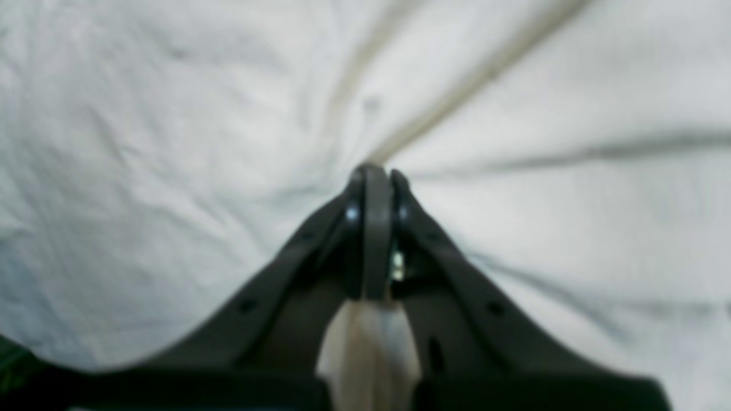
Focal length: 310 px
Checking: how far is the spot at pixel (x=61, y=190) from my camera right now, in mm? Roughly is fine. Return JSON. Answer: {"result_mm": 137}
What's the distance between the spot at pixel (x=120, y=46) and the spot at pixel (x=61, y=190), in mm? Roughly is fine. Return JSON. Answer: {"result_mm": 72}
What's the distance from my viewpoint to the spot at pixel (x=355, y=269), in mm? Roughly is fine. Return JSON. Answer: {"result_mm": 100}
What distance separates the spot at pixel (x=61, y=204) from the spot at pixel (x=44, y=194), in mm? Roughly is fine. Return JSON. Answer: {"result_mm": 9}
Distance between the spot at pixel (x=467, y=344) and the spot at pixel (x=181, y=88) please
[mm] Roughly is fine. Return JSON. Answer: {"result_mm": 129}
